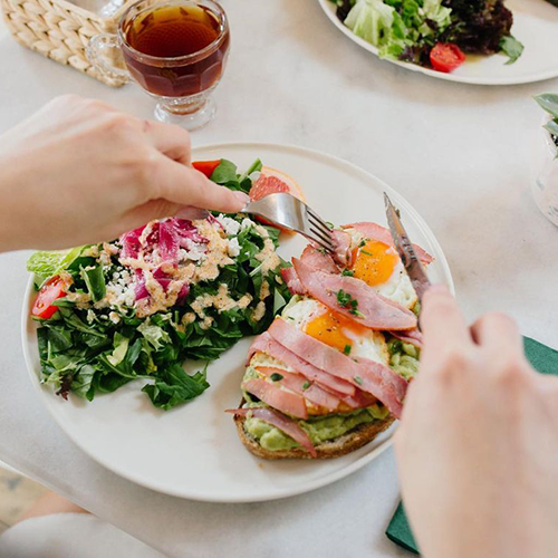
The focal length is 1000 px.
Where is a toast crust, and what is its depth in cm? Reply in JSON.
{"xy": [321, 448], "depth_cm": 59.1}
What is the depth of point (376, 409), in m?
0.595
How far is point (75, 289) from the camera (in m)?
0.656
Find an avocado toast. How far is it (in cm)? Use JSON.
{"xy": [333, 353], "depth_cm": 60.1}
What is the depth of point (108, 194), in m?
0.548
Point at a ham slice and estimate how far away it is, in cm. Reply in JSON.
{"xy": [344, 365], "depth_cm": 59.5}
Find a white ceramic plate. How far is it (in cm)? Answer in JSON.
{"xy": [203, 421], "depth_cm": 62.5}
